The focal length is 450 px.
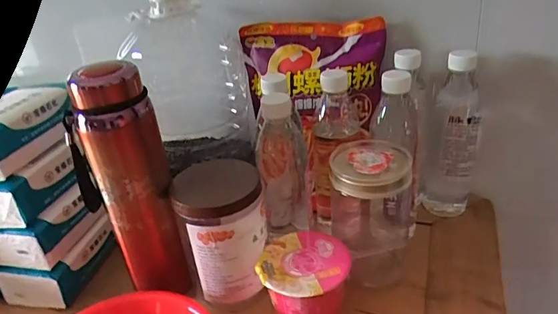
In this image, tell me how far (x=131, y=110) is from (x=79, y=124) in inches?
1.99

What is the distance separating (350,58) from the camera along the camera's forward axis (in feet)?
1.937

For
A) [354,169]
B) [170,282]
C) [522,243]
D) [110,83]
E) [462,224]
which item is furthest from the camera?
[522,243]

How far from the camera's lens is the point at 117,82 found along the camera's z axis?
1.393ft

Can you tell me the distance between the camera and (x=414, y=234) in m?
0.593

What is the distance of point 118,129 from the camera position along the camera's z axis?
43.6 cm

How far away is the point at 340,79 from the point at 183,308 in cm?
30.6

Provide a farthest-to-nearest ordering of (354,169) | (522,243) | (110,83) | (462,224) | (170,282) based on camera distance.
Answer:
(522,243), (462,224), (170,282), (354,169), (110,83)

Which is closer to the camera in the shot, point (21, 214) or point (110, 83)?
point (110, 83)

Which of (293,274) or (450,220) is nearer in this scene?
(293,274)

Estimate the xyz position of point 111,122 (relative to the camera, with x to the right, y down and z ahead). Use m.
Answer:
(-0.163, -0.033, 0.434)

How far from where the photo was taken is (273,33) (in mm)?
604

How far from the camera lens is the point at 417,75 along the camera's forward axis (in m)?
0.561

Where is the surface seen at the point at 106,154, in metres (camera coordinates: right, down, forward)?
(-0.171, -0.002, 0.442)

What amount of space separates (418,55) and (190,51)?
333mm

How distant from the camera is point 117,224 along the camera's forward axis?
483 millimetres

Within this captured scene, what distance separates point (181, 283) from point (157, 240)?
0.067 metres

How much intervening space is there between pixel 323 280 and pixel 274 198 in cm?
14.2

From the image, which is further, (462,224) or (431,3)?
(462,224)

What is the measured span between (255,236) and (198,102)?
1.055 feet

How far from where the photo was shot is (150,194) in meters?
0.474

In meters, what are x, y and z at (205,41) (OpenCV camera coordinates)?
(-0.106, -0.166, 0.643)

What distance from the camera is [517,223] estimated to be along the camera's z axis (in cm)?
64.7
